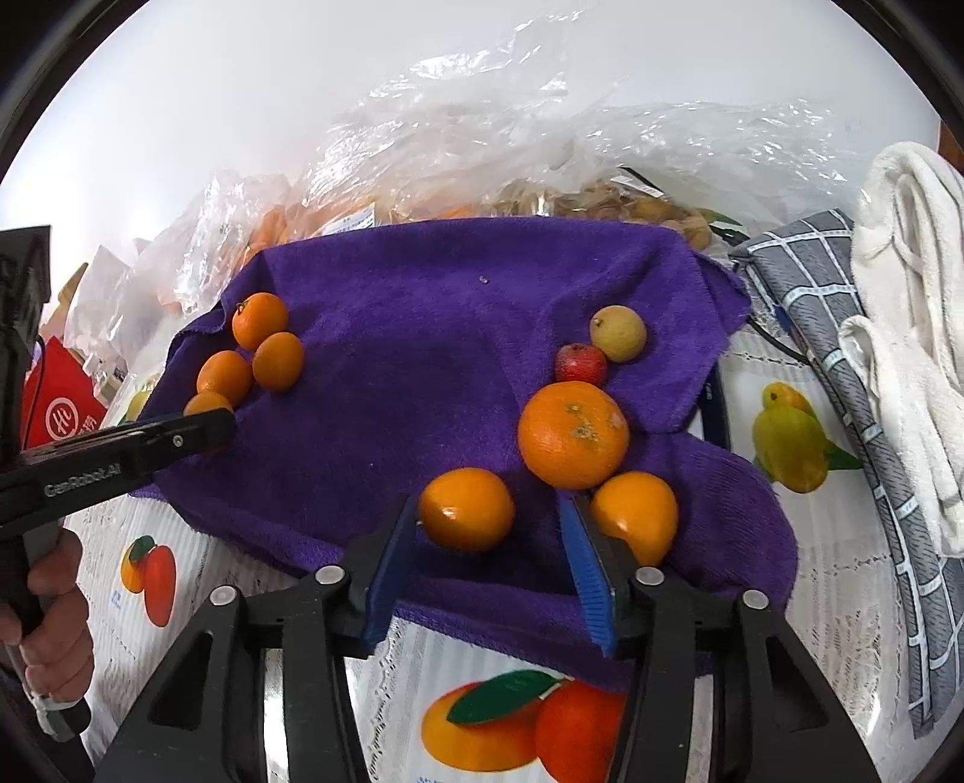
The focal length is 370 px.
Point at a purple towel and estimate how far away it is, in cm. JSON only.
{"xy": [429, 330], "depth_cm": 20.3}
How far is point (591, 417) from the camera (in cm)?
12.3
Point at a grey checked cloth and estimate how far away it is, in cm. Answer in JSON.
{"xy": [794, 289], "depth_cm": 14.6}
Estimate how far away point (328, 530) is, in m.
0.145
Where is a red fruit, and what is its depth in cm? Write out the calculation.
Position in the image: (577, 362)
Opposite edges: (555, 361), (606, 367)
Apparent size = √((606 - 555)² + (367 - 361)²) = 51 px
Physical size ≈ 2.2 cm
Distance = focal length · physical size / apparent size = 370 · 2.2 / 51 = 16.0 cm
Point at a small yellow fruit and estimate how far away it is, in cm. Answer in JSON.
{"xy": [617, 330], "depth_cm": 15.3}
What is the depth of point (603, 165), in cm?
16.7
